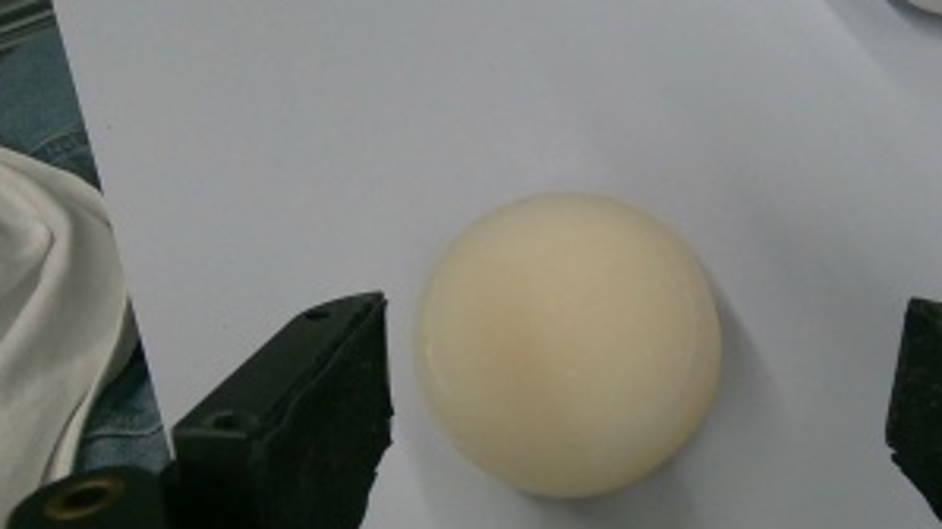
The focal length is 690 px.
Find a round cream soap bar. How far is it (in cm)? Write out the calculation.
Location: (565, 319)
Opposite edges: (417, 346), (719, 346)
Size in pixels = 719 - 417 = 302 px
Physical size ≈ 6.4 cm
Distance from the camera = focal length * physical size / size in pixels = 690 * 6.4 / 302 = 14.6 cm
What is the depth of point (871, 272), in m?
0.18
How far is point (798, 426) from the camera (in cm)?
16.3
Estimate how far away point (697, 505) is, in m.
0.16
